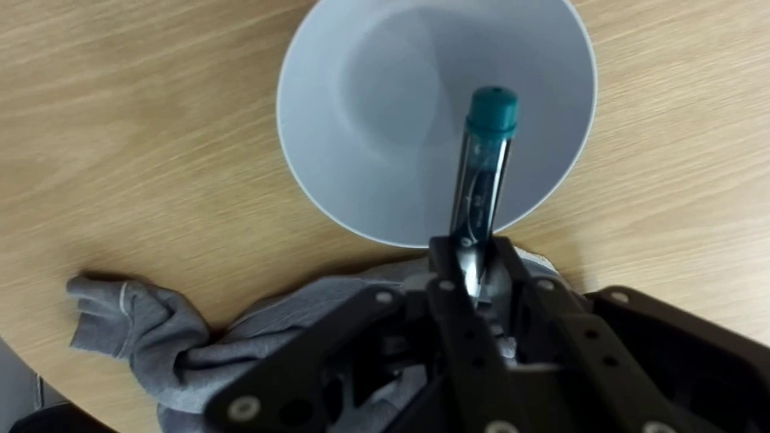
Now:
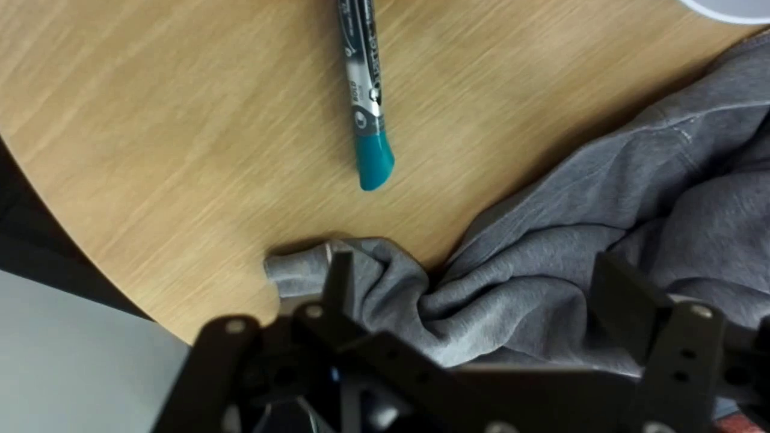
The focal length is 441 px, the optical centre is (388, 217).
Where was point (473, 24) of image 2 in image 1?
[258, 176]
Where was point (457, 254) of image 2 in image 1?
[235, 324]
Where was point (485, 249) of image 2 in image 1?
[253, 327]
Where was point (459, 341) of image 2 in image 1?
[196, 391]
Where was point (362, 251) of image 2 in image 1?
[154, 297]
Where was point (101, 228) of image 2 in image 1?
out of view
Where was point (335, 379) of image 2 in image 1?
on the gripper
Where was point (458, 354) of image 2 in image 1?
[196, 402]
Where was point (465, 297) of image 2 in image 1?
[222, 360]
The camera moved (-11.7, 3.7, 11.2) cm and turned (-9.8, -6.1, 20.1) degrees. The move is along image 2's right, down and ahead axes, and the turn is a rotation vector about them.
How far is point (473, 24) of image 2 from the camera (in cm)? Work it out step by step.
Same point in image 1: (258, 176)
Lens distortion: small
Without the rotation = (258, 176) rotated by (9.8, 6.1, -20.1) degrees = (285, 141)
Parallax in x = 285 - 473 = -188 px
Pixels from centre = 285 - 388 = -103 px
Depth = (focal length * move right - pixels from centre * move ahead) / parallax = (441 * (-11.7) - (-103) * 11.2) / (-188) = (-5159.7 - (-1153.6)) / (-188) = -4006.1 / (-188) = 21.3 cm
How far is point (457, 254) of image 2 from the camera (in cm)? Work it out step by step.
Same point in image 1: (235, 324)
Lens distortion: small
Without the rotation = (235, 324) rotated by (9.8, 6.1, -20.1) degrees = (320, 281)
Parallax in x = 320 - 457 = -137 px
Pixels from centre = 320 - 388 = -68 px
Depth = (focal length * move right - pixels from centre * move ahead) / parallax = (441 * (-11.7) - (-68) * 11.2) / (-137) = (-5159.7 - (-761.6)) / (-137) = -4398.1 / (-137) = 32.1 cm
